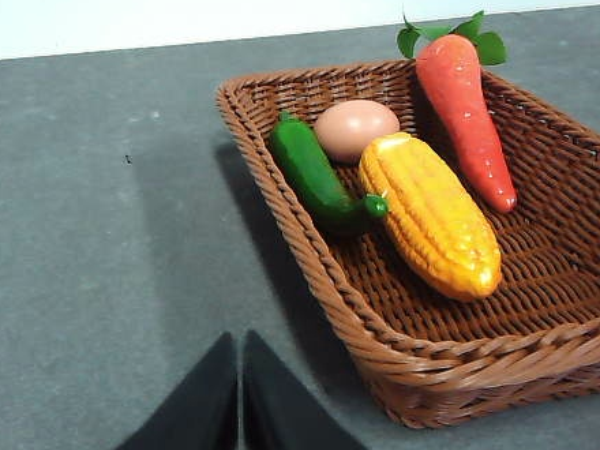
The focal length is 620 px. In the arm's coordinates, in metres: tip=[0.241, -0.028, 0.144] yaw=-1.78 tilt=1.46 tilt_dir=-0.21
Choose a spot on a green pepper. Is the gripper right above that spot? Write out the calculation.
Green pepper: at (315, 172)
Going straight down, the gripper lands: below the picture
Gap right in the picture ≈ 0.041 m
Gap up in the picture ≈ 0.242 m
Picture right, in the arm's axes = (cos(yaw), sin(yaw)) = (cos(-1.78), sin(-1.78)) = (-0.208, -0.978)
Picture up, in the arm's axes = (-sin(yaw), cos(yaw)) = (0.978, -0.208)
Move = gap right × picture right + gap up × picture up = 0.041 × (-0.208, -0.978) + 0.242 × (0.978, -0.208) = (0.228, -0.090) m
Goal = tip + move = (0.241, -0.028) + (0.228, -0.090) = (0.469, -0.118) m
Distance to move = √(0.228² + (-0.090)²) = 0.245 m
Lined up (within 0.02 m)? 0.245 ≥ 0.02, so no
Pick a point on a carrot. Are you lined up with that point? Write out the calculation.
Carrot: at (462, 117)
Going straight down, the gripper lands: below the picture
Gap right in the picture ≈ 0.141 m
Gap up in the picture ≈ 0.286 m
Picture right, in the arm's axes = (cos(yaw), sin(yaw)) = (cos(-1.78), sin(-1.78)) = (-0.208, -0.978)
Picture up, in the arm's axes = (-sin(yaw), cos(yaw)) = (0.978, -0.208)
Move = gap right × picture right + gap up × picture up = 0.141 × (-0.208, -0.978) + 0.286 × (0.978, -0.208) = (0.250, -0.197) m
Goal = tip + move = (0.241, -0.028) + (0.250, -0.197) = (0.491, -0.225) m
Distance to move = √(0.250² + (-0.197)²) = 0.318 m
Lined up (within 0.02 m)? 0.318 ≥ 0.02, so no
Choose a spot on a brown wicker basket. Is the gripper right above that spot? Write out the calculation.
Brown wicker basket: at (585, 337)
Going straight down, the gripper lands: below the picture
Gap right in the picture ≈ 0.113 m
Gap up in the picture ≈ 0.072 m
Picture right, in the arm's axes = (cos(yaw), sin(yaw)) = (cos(-1.78), sin(-1.78)) = (-0.208, -0.978)
Picture up, in the arm's axes = (-sin(yaw), cos(yaw)) = (0.978, -0.208)
Move = gap right × picture right + gap up × picture up = 0.113 × (-0.208, -0.978) + 0.072 × (0.978, -0.208) = (0.047, -0.125) m
Goal = tip + move = (0.241, -0.028) + (0.047, -0.125) = (0.288, -0.153) m
Distance to move = √(0.047² + (-0.125)²) = 0.134 m
Lined up (within 0.02 m)? 0.134 ≥ 0.02, so no
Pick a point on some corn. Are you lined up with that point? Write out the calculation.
Corn: at (432, 214)
Going straight down, the gripper lands: below the picture
Gap right in the picture ≈ 0.089 m
Gap up in the picture ≈ 0.165 m
Picture right, in the arm's axes = (cos(yaw), sin(yaw)) = (cos(-1.78), sin(-1.78)) = (-0.208, -0.978)
Picture up, in the arm's axes = (-sin(yaw), cos(yaw)) = (0.978, -0.208)
Move = gap right × picture right + gap up × picture up = 0.089 × (-0.208, -0.978) + 0.165 × (0.978, -0.208) = (0.143, -0.121) m
Goal = tip + move = (0.241, -0.028) + (0.143, -0.121) = (0.384, -0.149) m
Distance to move = √(0.143² + (-0.121)²) = 0.187 m
Lined up (within 0.02 m)? 0.187 ≥ 0.02, so no
